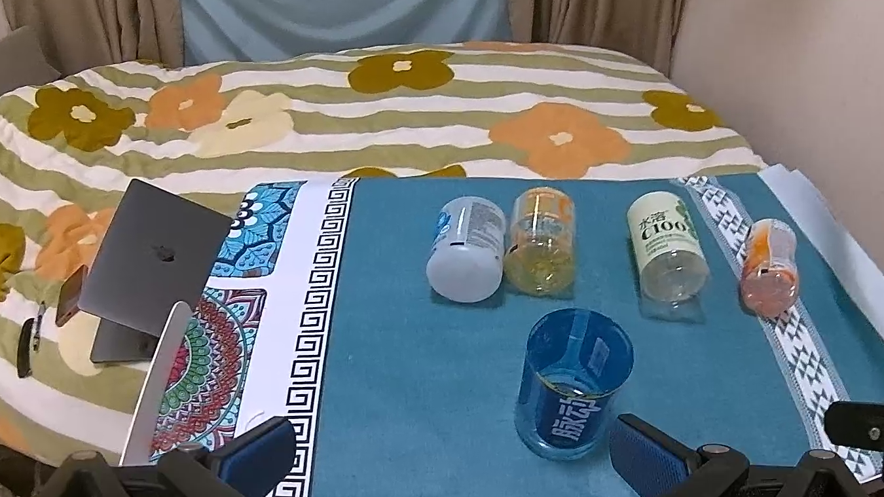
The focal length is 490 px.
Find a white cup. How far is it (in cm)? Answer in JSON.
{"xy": [467, 258], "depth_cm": 37.0}
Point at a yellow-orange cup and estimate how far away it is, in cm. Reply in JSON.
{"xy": [541, 249], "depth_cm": 37.7}
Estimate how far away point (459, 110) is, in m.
1.00
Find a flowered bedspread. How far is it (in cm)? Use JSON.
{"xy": [396, 116], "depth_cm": 98.3}
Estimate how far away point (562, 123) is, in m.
0.97
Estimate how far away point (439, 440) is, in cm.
32.9
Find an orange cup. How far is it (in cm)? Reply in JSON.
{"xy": [771, 266], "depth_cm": 36.7}
